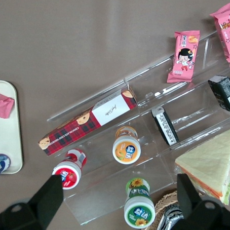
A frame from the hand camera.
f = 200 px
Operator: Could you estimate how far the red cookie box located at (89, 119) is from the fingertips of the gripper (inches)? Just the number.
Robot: 11.3
